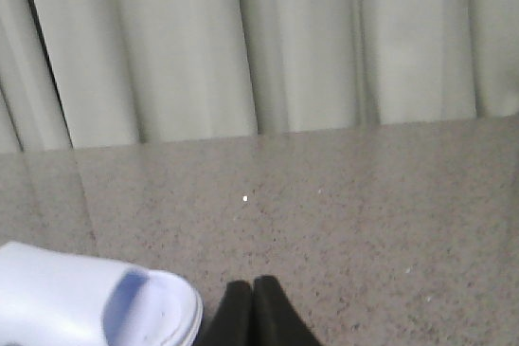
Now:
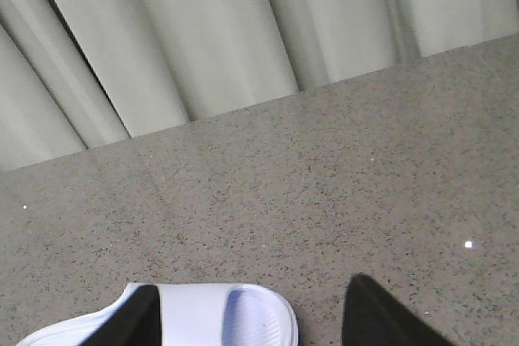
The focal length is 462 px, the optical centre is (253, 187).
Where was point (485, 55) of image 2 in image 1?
[440, 130]
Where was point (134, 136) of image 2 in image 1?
[76, 147]
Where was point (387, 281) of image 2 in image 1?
[316, 293]
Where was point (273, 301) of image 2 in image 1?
[180, 289]
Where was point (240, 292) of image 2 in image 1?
[144, 279]
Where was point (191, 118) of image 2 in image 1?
[143, 140]
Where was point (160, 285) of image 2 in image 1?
[50, 253]
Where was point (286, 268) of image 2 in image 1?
[205, 272]
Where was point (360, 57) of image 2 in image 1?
[322, 111]
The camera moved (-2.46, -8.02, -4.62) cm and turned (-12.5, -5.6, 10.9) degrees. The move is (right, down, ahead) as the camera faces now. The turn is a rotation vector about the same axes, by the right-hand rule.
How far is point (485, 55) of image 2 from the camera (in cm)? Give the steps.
Same point in image 1: (440, 130)
Lens distortion: small
Without the rotation = (440, 130) rotated by (12.5, 5.6, -10.9) degrees = (483, -26)
Shift in y = -26 - 55 = -81 px
Pixels from centre = -26 - 187 = -213 px
Depth = (focal length * move down - pixels from centre * move ahead) / shift = (462 * (-8.02) - (-213) * (-4.62)) / (-81) = (-3705.24 - 984.06) / (-81) = -4689.3 / (-81) = 57.9 cm
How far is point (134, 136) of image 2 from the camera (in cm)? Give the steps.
Same point in image 1: (76, 147)
Lens distortion: small
Without the rotation = (76, 147) rotated by (12.5, 5.6, -10.9) degrees = (107, 76)
Shift in y = 76 - 136 = -60 px
Pixels from centre = 76 - 187 = -111 px
Depth = (focal length * move down - pixels from centre * move ahead) / shift = (462 * (-8.02) - (-111) * (-4.62)) / (-60) = (-3705.24 - 512.82) / (-60) = -4218.06 / (-60) = 70.3 cm
